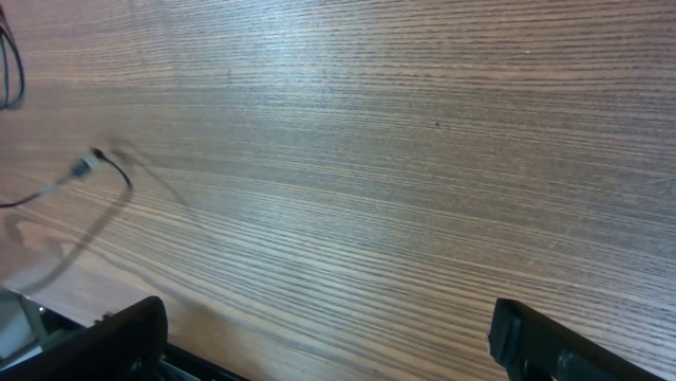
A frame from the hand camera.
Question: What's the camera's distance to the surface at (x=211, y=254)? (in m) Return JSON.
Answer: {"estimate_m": 0.371}

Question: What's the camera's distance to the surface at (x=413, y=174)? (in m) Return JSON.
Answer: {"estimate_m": 0.239}

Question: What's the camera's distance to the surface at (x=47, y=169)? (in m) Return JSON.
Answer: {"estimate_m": 0.470}

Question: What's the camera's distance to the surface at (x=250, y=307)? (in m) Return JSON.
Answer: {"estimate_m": 0.372}

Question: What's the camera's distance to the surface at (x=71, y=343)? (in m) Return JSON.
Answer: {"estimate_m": 0.065}

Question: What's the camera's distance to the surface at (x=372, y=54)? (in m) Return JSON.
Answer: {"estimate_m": 0.224}

